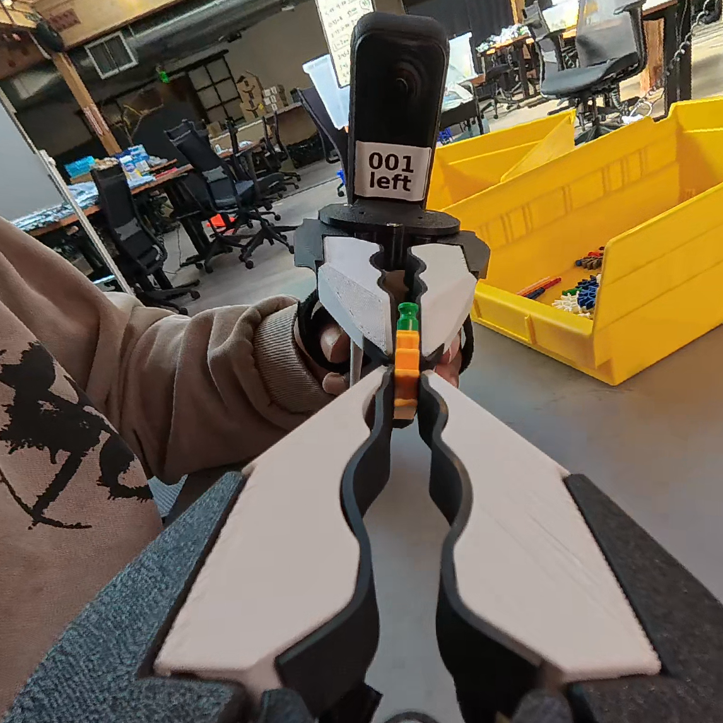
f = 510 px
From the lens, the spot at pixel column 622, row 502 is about 0.240 metres away.
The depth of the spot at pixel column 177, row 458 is 0.403 metres.
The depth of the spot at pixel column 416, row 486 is 0.311 metres.
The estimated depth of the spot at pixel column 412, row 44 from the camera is 0.245 metres.
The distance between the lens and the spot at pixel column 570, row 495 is 0.085 metres.
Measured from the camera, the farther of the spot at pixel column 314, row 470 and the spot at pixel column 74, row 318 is the spot at pixel column 74, row 318.
